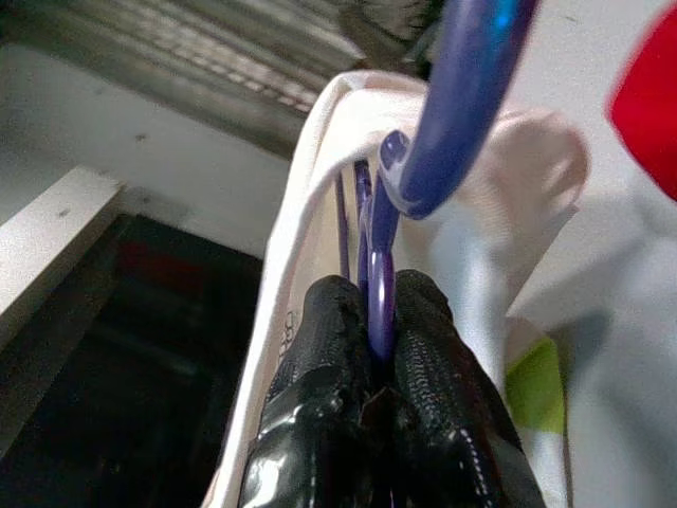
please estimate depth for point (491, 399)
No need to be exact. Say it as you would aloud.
six centimetres
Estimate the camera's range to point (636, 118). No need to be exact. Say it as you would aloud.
twenty-one centimetres
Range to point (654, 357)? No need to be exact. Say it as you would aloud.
twenty centimetres
